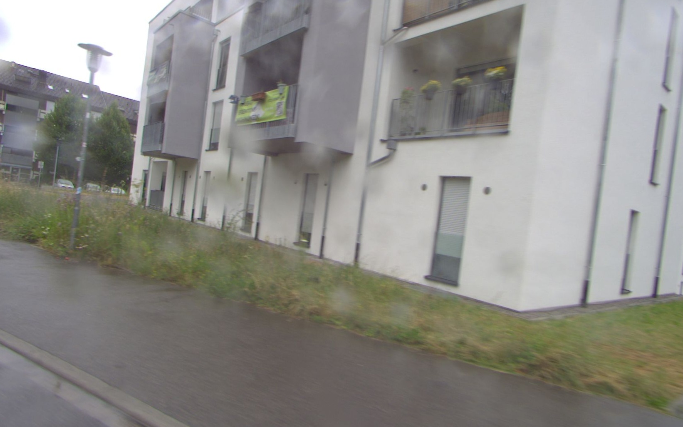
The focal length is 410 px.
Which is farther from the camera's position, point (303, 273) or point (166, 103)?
point (166, 103)

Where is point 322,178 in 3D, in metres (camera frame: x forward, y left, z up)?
(13.21, 0.61, 1.09)

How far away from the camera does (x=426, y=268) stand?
32.7 ft

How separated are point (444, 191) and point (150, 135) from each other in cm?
1738

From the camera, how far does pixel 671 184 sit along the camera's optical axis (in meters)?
14.8

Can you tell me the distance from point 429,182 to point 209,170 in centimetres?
1321

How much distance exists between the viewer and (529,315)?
826 centimetres

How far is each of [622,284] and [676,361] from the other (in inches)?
275

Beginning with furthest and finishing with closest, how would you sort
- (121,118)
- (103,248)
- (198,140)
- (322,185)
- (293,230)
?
(121,118) > (198,140) > (293,230) > (322,185) > (103,248)

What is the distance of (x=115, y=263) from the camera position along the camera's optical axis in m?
7.92

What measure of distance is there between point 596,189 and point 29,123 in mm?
66167

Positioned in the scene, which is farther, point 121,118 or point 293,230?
point 121,118

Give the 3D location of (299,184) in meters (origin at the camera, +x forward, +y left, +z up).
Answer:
(14.11, 1.46, 0.95)

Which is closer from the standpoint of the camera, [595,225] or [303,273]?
[303,273]

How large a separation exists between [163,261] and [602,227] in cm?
1058

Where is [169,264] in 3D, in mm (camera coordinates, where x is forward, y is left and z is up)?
(7482, 3221, -911)

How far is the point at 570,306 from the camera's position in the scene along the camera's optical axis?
9.88 m

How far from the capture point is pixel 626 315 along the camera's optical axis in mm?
9460

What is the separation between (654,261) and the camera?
1436 centimetres

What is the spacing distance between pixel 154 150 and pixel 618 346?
66.8 feet

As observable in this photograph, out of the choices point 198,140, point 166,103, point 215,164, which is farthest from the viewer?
point 166,103

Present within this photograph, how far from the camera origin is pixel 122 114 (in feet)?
184

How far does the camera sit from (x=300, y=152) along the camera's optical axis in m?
14.2
